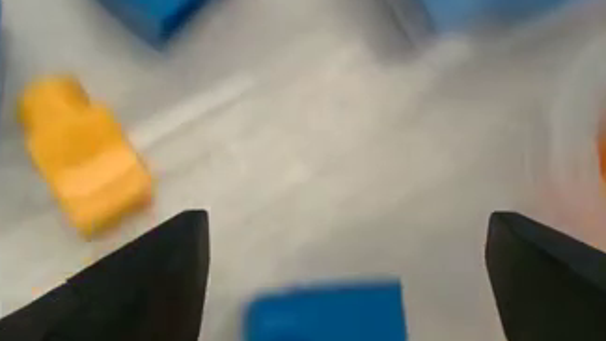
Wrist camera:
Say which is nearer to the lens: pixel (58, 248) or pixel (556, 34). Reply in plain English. From the camera's viewpoint, the closer of pixel (58, 248) and pixel (556, 34) is pixel (58, 248).
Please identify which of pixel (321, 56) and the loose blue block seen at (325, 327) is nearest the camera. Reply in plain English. From the camera's viewpoint, the closer of pixel (321, 56) and the loose blue block seen at (325, 327) is the loose blue block seen at (325, 327).
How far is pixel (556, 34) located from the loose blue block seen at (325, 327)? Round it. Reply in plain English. The segment joining pixel (556, 34) and the loose blue block seen at (325, 327) has a length of 0.21 metres.
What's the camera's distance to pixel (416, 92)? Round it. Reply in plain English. From the viewpoint of this photo, pixel (416, 92) is 0.29 metres away.
